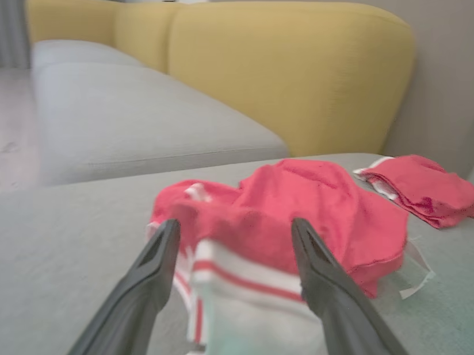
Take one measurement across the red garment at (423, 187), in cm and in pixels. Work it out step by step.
Real size ≈ 15.6 cm
Edge pixels: (381, 161), (472, 217)
Apparent size = sqrt((472 - 381)^2 + (217 - 161)^2) = 107 px
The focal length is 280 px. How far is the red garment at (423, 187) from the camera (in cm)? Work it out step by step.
Distance from the camera = focal length * real size / apparent size = 280 * 15.6 / 107 = 40.8 cm
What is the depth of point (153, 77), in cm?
115.1
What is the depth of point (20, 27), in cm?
265.0
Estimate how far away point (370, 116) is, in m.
0.76
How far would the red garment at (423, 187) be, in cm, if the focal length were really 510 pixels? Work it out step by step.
Distance from the camera = focal length * real size / apparent size = 510 * 15.6 / 107 = 74.4 cm
